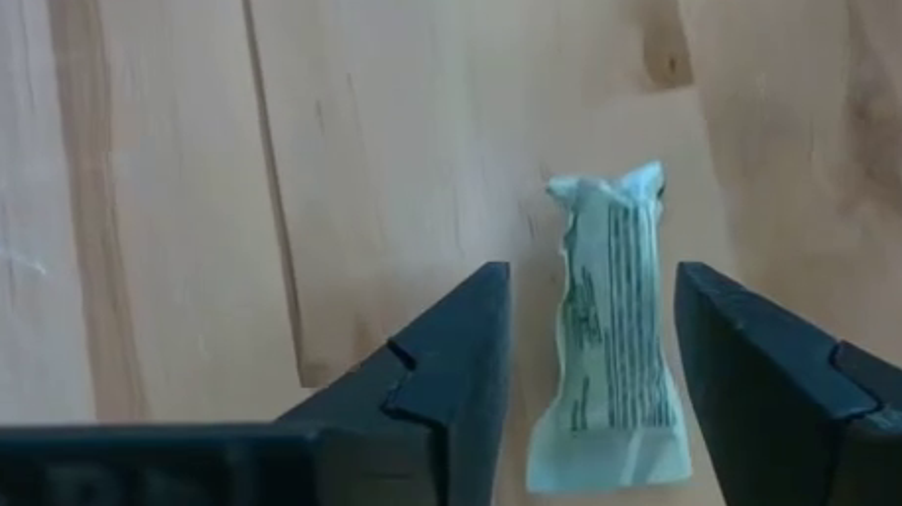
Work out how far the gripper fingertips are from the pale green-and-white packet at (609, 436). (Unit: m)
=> 0.023 m.
